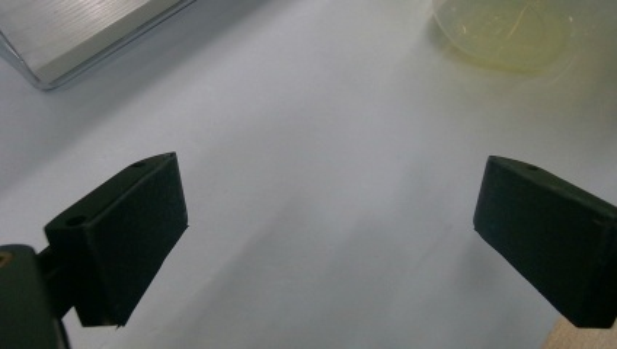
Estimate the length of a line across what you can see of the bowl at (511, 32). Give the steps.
Real size ≈ 6.2 cm
Edge pixels: (446, 36), (568, 36)
Size in the image = 568 - 446 = 122 px
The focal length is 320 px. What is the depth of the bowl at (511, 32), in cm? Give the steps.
Distance = focal length * real size / size in the image = 320 * 6.2 / 122 = 16.3 cm
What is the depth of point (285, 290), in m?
0.119
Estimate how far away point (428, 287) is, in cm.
11.6
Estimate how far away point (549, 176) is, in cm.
7.9
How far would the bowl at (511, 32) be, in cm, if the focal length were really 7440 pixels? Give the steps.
Distance = focal length * real size / size in the image = 7440 * 6.2 / 122 = 378.1 cm
